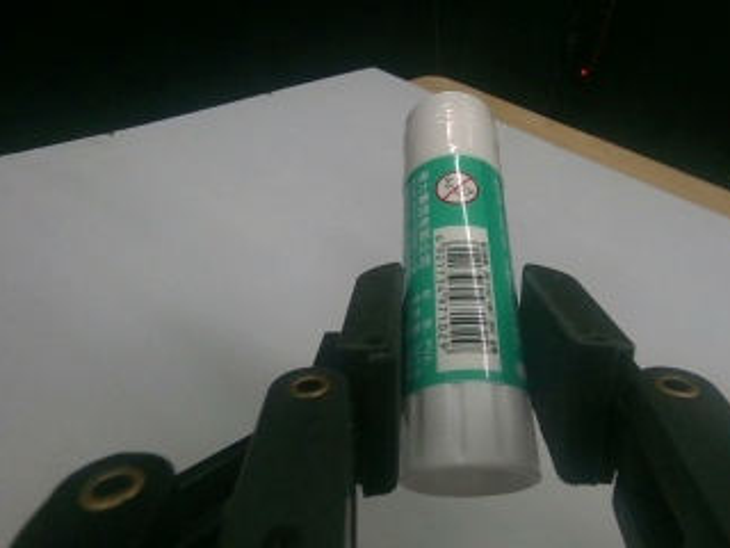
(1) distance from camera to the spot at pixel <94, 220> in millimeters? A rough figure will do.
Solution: 257 mm
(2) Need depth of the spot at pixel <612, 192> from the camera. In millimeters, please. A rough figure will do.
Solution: 326 mm
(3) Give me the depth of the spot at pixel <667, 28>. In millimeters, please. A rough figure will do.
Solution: 1509 mm
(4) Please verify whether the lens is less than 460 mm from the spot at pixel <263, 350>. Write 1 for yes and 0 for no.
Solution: 1
